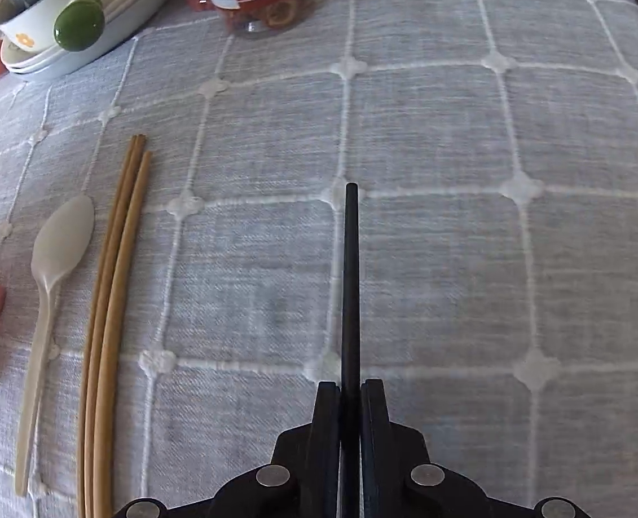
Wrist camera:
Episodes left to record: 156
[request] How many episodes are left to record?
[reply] There are 156 episodes left to record.
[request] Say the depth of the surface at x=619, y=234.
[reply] The surface at x=619, y=234 has a depth from the camera of 0.128m.
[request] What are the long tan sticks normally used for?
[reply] Picking up food
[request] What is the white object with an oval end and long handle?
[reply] It is a spoon.
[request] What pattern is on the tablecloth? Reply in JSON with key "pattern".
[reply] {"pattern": "grid"}
